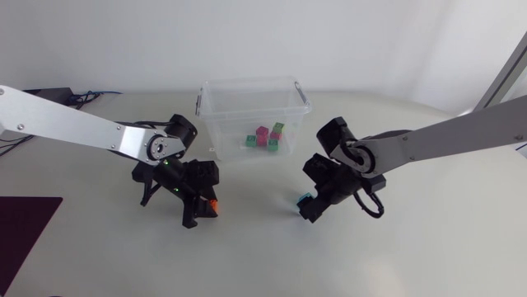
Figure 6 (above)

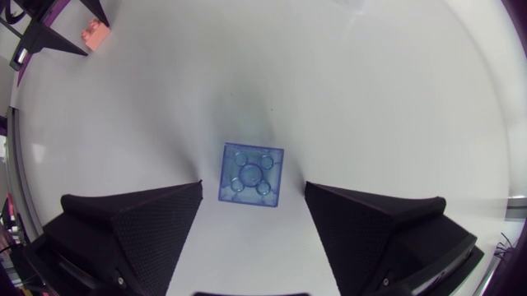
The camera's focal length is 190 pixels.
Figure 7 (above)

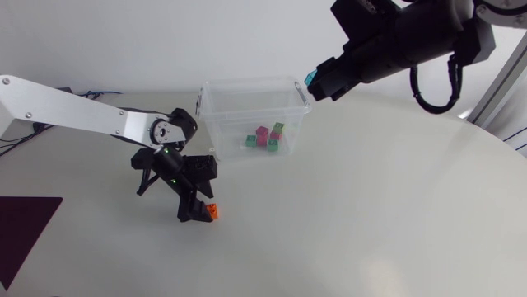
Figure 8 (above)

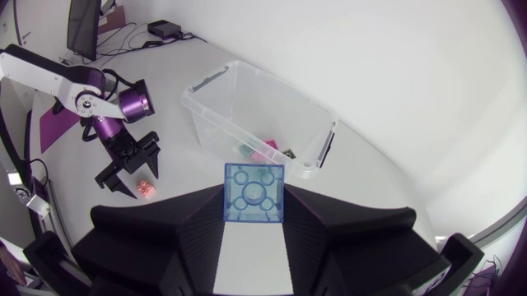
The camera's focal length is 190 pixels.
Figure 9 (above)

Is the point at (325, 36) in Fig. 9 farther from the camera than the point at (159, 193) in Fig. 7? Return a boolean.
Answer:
true
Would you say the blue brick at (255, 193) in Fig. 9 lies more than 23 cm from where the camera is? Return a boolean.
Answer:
false
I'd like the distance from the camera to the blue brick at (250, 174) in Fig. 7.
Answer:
11.5 cm
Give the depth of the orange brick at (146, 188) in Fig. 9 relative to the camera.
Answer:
35.4 cm
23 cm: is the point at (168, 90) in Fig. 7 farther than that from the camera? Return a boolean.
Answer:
false
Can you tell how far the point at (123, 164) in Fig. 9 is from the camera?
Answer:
29.0 cm
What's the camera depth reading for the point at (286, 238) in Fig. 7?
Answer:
11.3 cm
